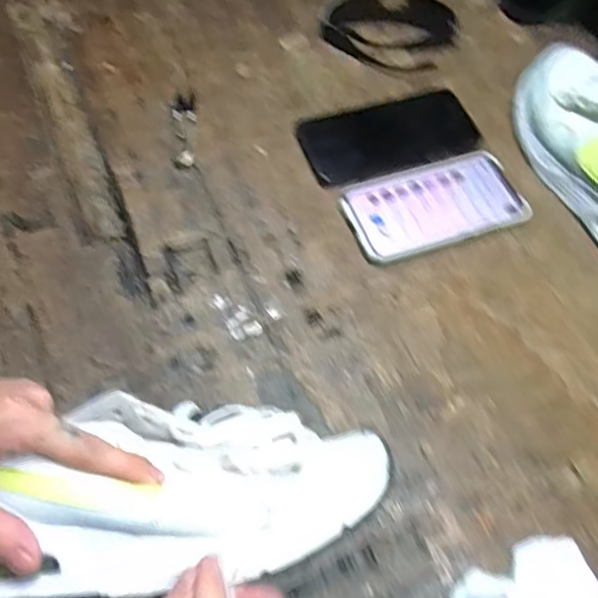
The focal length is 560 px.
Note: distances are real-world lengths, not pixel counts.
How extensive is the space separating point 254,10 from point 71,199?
1.182ft

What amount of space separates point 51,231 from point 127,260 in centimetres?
7.5

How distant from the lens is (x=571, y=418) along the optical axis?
0.435 m

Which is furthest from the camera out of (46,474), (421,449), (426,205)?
(426,205)

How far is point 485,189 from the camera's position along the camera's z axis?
1.731 ft

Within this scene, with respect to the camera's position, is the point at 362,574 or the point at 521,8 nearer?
the point at 362,574

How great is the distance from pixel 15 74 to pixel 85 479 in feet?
1.525

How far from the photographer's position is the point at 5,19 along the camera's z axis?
0.615 m

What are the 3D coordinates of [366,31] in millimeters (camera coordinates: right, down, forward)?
(74, -294, 630)

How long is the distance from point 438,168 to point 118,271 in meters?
0.306

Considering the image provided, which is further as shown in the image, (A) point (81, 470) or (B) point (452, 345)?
(B) point (452, 345)

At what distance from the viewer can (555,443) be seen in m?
0.423

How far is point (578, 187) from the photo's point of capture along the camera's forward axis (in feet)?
1.732

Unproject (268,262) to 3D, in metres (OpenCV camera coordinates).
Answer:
(-0.026, -0.031, 0.482)

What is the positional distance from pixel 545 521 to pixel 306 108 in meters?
0.423

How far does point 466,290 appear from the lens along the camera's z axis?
487mm

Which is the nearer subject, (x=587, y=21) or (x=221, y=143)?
(x=221, y=143)

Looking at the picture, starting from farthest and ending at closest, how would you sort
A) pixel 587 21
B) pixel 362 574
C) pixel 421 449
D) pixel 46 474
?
1. pixel 587 21
2. pixel 421 449
3. pixel 362 574
4. pixel 46 474

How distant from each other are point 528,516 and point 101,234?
1.302 feet

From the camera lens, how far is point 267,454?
31.3 cm

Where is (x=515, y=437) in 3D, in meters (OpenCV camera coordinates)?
(0.161, 0.103, 0.423)

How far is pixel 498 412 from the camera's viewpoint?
433 millimetres

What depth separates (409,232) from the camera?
0.499 meters
